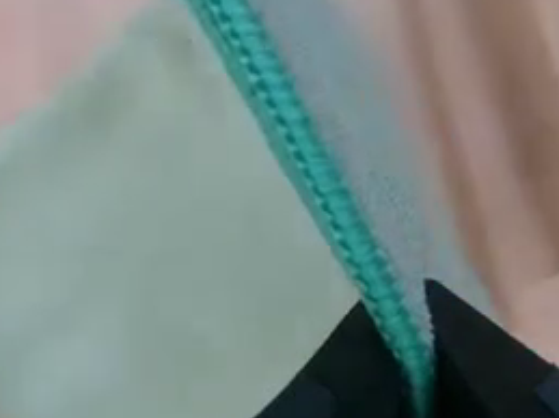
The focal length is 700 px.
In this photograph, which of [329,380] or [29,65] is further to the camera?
[29,65]

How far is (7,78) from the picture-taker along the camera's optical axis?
1.101ft

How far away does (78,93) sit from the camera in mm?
324

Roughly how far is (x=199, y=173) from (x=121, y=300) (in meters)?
0.064

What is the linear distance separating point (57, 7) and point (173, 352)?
169 millimetres

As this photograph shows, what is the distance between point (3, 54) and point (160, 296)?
14.1cm

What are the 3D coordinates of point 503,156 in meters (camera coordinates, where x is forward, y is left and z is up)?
(0.267, -0.088, 0.021)

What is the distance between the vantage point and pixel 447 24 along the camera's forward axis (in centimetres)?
27.9

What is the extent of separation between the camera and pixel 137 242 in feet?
1.008

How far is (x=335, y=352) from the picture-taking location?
0.079 metres

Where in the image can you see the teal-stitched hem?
(268, 80)

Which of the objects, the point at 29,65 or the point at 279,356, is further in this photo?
the point at 29,65

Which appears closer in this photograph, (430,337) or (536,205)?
(430,337)

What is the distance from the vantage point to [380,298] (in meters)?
0.085

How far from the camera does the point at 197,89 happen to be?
12.10 inches

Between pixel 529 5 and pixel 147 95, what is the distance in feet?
0.547

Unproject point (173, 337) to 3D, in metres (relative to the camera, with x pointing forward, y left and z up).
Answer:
(0.297, 0.043, -0.053)

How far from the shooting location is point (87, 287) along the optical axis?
311mm
